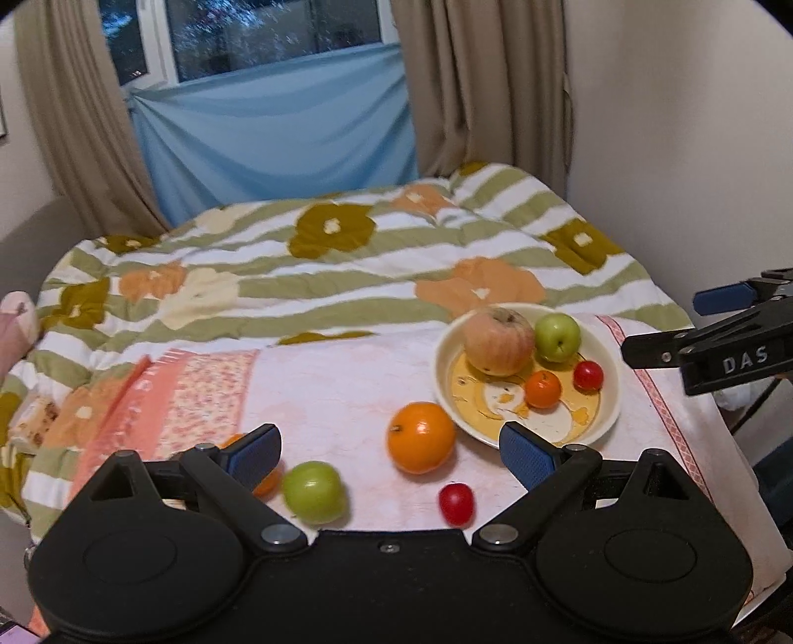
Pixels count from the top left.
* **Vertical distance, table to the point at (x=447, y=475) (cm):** 0
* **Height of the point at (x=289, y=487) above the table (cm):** 4
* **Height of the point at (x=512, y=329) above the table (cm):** 7
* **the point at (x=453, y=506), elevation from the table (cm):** 2
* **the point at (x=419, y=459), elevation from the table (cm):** 3
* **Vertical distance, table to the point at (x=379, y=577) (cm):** 23
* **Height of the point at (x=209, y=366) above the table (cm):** 0
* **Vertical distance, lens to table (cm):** 30
